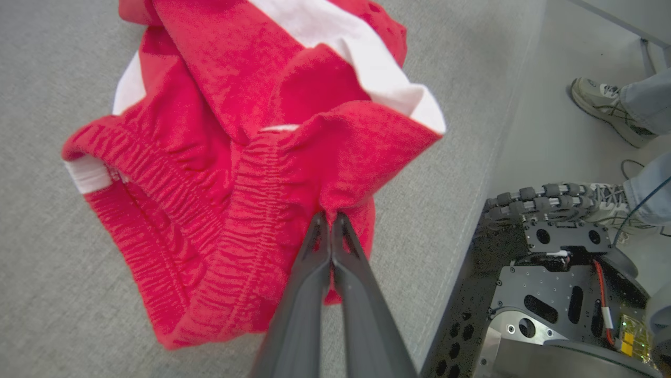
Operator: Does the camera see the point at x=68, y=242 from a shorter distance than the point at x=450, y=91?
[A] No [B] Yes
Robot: [B] Yes
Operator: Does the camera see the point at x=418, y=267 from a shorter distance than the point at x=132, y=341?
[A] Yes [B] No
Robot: [B] No
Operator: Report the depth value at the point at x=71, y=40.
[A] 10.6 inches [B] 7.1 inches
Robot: [B] 7.1 inches
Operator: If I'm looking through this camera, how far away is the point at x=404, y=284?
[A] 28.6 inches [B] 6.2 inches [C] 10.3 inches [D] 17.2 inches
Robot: [B] 6.2 inches
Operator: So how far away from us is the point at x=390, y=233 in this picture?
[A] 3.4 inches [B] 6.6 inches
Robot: [B] 6.6 inches
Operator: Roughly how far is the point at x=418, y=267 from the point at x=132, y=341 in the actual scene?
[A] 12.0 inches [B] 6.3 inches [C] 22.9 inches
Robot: [B] 6.3 inches
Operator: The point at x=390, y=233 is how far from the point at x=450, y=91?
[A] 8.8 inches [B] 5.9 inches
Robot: [B] 5.9 inches
